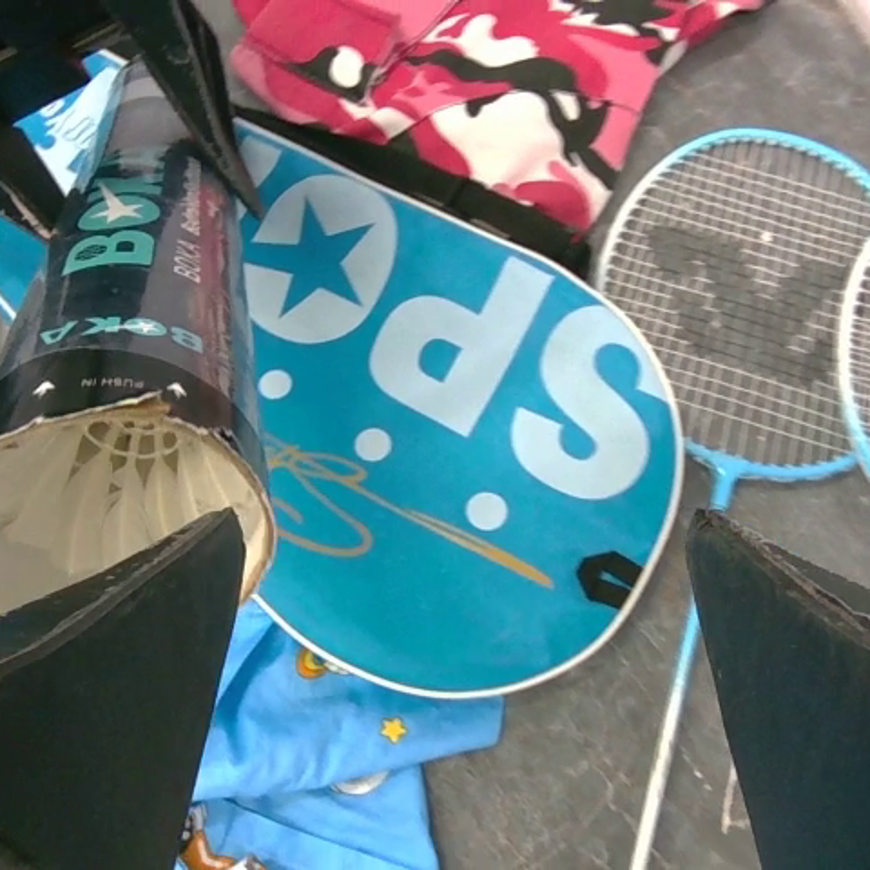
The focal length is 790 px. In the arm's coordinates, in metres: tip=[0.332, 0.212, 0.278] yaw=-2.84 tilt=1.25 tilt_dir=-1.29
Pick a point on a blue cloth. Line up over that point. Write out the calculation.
Blue cloth: at (309, 789)
Where the gripper would land: (441, 653)
Offset right in the image: about -0.062 m
Offset up in the image: about -0.061 m
Image right, in the arm's axes = (cos(yaw), sin(yaw)) = (cos(-2.84), sin(-2.84)) = (-0.955, -0.297)
Image up, in the arm's axes = (-sin(yaw), cos(yaw)) = (0.297, -0.955)
Move = offset right * image right + offset up * image up = -0.062 * (-0.955, -0.297) + (-0.061) * (0.297, -0.955) = (0.041, 0.077) m
New position = tip + move = (0.332, 0.212) + (0.041, 0.077) = (0.373, 0.289) m
Length of the move = sqrt(0.041^2 + 0.077^2) = 0.087 m
Already lined up (within 0.02 m)? 0.087 >= 0.02, so no
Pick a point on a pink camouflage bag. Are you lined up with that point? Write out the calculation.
Pink camouflage bag: at (501, 86)
Where the gripper would land: (441, 653)
Offset right in the image: about 0.032 m
Offset up in the image: about 0.335 m
Image right, in the arm's axes = (cos(yaw), sin(yaw)) = (cos(-2.84), sin(-2.84)) = (-0.955, -0.297)
Image up, in the arm's axes = (-sin(yaw), cos(yaw)) = (0.297, -0.955)
Move = offset right * image right + offset up * image up = 0.032 * (-0.955, -0.297) + 0.335 * (0.297, -0.955) = (0.069, -0.329) m
New position = tip + move = (0.332, 0.212) + (0.069, -0.329) = (0.401, -0.117) m
Length of the move = sqrt(0.069^2 + (-0.329)^2) = 0.336 m
Lined up (within 0.02 m)? 0.336 >= 0.02, so no
